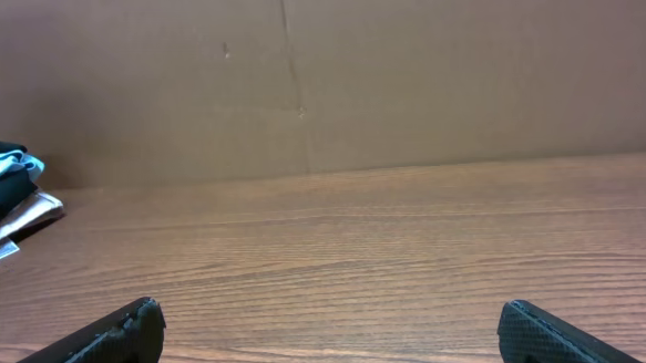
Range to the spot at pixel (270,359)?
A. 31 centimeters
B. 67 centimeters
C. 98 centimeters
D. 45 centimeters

A.

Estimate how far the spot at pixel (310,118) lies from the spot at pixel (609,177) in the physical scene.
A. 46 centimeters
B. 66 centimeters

A.

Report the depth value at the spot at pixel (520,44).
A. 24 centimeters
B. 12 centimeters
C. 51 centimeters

C.

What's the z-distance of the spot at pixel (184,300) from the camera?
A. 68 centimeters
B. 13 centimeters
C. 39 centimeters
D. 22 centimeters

C.

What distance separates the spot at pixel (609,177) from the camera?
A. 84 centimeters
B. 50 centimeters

B.

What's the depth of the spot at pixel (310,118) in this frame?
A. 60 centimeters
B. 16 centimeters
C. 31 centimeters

A.

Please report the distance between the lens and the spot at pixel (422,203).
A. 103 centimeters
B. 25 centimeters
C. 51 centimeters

C.

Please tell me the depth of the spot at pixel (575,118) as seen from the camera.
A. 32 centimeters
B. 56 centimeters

B.

